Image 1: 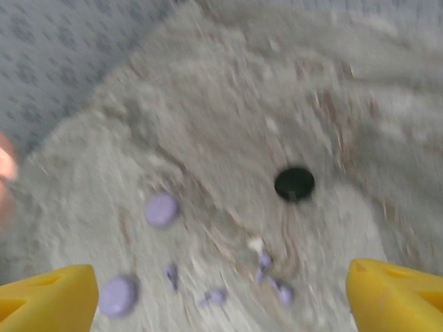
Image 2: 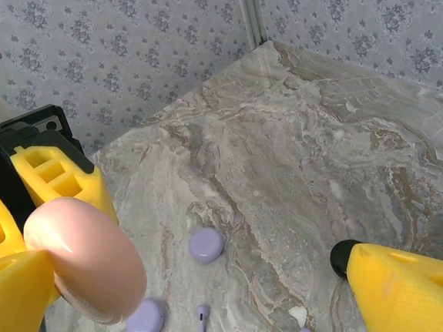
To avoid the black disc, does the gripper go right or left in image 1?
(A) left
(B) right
A
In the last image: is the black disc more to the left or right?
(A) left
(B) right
B
